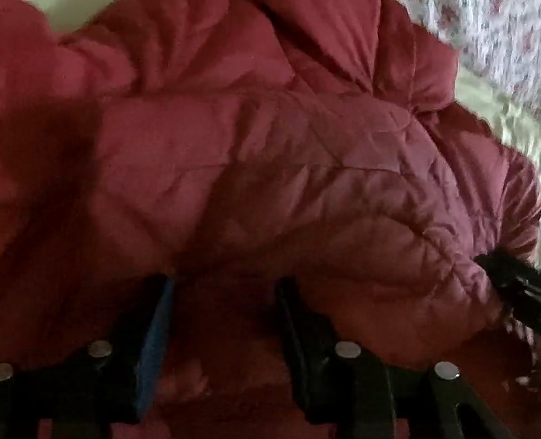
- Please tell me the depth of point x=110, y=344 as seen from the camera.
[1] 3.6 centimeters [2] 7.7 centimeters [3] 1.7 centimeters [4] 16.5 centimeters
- [2] 7.7 centimeters
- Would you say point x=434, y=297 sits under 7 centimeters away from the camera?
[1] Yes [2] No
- [2] No
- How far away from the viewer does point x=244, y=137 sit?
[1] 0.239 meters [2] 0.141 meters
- [2] 0.141 meters
